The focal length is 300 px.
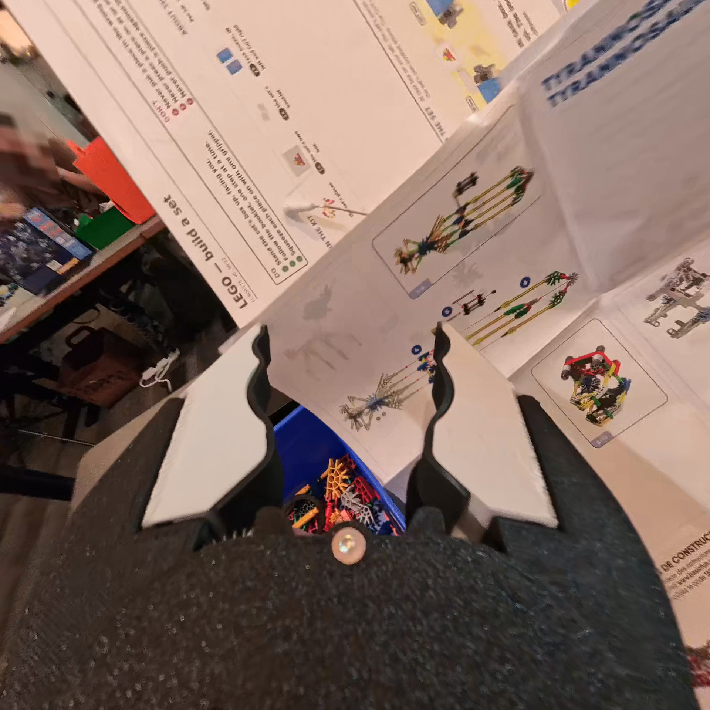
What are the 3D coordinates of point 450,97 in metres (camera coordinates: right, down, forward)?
(0.071, -0.190, 0.219)

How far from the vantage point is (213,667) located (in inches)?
1.54

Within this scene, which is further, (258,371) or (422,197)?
(422,197)

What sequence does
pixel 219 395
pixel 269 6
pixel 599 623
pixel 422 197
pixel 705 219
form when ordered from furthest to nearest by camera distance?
pixel 269 6 > pixel 705 219 > pixel 422 197 > pixel 219 395 > pixel 599 623

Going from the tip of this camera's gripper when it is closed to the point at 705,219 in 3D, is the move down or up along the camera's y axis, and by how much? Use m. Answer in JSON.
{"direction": "up", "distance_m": 0.067}

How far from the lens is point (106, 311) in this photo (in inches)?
95.59

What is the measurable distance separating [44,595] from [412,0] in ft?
1.141

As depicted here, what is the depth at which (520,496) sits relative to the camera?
63mm

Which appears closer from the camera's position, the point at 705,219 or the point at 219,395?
the point at 219,395

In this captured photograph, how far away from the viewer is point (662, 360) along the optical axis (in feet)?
0.712

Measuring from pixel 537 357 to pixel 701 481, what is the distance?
149mm

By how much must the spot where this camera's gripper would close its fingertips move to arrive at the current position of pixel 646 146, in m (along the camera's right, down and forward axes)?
(0.151, -0.092, 0.002)

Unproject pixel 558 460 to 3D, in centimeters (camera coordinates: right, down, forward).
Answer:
(4.8, 2.5, 7.0)

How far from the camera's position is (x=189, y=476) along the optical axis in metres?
0.066

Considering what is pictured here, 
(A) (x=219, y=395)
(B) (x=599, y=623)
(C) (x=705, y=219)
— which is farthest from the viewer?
(C) (x=705, y=219)

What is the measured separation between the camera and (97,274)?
125.6 cm

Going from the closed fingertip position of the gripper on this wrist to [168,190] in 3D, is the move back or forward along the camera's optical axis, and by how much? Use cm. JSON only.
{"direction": "forward", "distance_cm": 6.5}

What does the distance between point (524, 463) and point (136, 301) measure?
2.827 meters

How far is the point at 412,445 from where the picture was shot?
20.1cm

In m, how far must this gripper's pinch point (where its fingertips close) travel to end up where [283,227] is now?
0.118

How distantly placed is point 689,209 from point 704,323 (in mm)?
80

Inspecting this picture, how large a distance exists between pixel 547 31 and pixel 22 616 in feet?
7.629

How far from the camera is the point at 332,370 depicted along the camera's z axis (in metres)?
0.180

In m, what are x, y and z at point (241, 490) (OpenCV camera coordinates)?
(-0.024, 0.029, 0.064)

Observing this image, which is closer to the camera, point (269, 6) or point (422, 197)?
point (422, 197)

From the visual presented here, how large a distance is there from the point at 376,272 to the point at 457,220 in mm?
51

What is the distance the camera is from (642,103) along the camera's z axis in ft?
0.464
